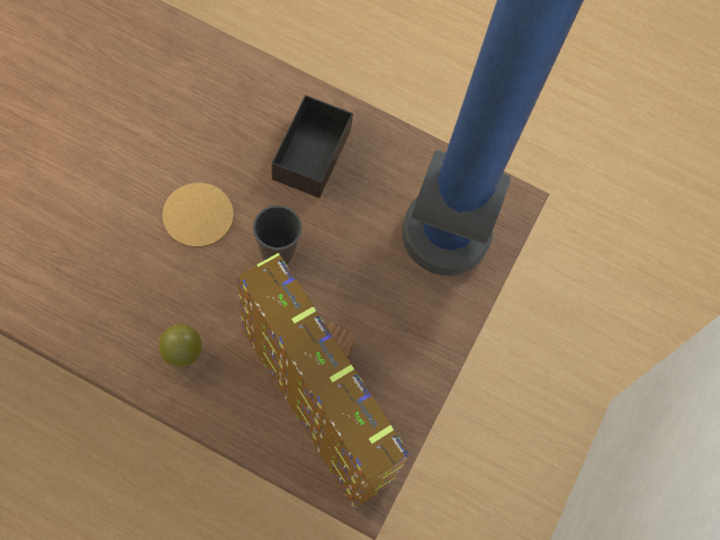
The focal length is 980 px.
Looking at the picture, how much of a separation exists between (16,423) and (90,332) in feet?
2.35

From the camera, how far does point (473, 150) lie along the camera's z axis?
1121 mm

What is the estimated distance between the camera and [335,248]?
1.41 meters

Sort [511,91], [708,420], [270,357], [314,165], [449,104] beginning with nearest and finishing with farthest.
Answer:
[511,91] → [270,357] → [708,420] → [314,165] → [449,104]

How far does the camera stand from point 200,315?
135.2 centimetres

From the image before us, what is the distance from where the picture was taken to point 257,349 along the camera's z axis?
1.32m

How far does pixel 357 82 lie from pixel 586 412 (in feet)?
3.00

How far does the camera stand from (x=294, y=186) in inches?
56.28

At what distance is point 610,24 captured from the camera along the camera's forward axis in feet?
7.91

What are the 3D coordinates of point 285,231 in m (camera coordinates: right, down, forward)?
(-0.105, -0.055, 1.378)

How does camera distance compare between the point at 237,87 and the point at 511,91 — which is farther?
the point at 237,87

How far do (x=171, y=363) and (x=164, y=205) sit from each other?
0.812ft

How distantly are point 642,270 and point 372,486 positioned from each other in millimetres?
1205

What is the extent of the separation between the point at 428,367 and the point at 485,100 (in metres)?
0.45

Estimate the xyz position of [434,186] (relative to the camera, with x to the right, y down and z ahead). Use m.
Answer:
(0.097, -0.108, 1.263)

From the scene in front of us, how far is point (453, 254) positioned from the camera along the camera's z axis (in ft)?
4.52

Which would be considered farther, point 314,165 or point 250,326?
point 314,165

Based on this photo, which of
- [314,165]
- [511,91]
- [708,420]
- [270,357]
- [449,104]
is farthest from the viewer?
[449,104]

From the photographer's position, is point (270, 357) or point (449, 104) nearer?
point (270, 357)

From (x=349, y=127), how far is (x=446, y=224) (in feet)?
0.84

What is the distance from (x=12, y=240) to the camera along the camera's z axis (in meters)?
1.37

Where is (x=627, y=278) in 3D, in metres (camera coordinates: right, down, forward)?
(0.590, 0.019, 2.159)

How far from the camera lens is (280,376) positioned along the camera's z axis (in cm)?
125.3
